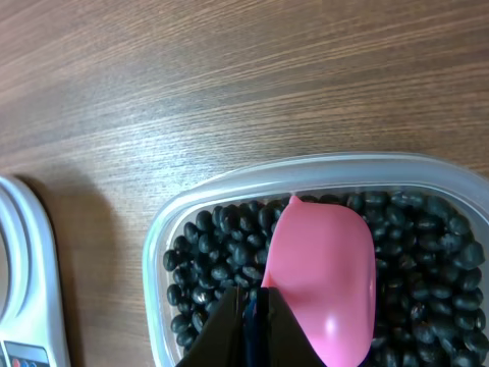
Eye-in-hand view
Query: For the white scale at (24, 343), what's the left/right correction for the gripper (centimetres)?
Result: 21.1 to the left
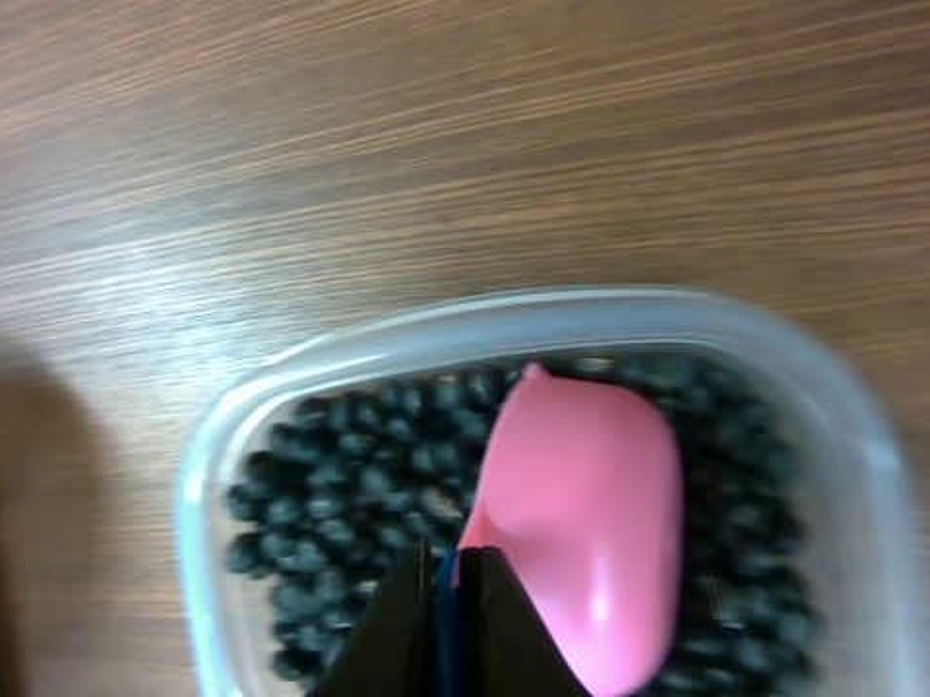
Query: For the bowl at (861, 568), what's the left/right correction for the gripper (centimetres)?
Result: 11.7 to the right
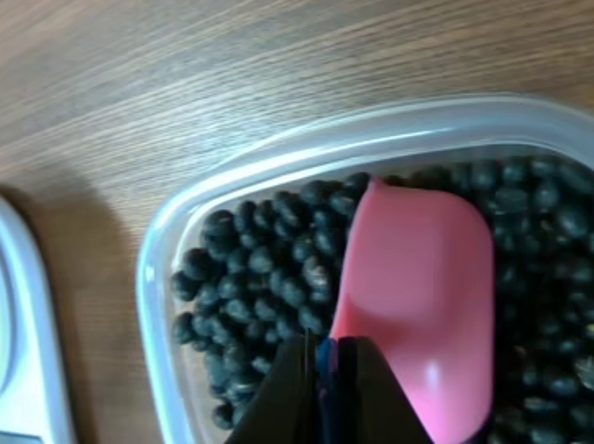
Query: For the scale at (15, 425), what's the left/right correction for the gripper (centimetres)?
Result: 19.6 to the left
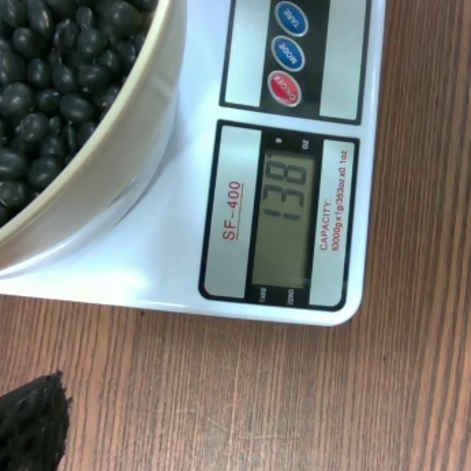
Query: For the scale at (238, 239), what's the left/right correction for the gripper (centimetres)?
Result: 1.7 to the left
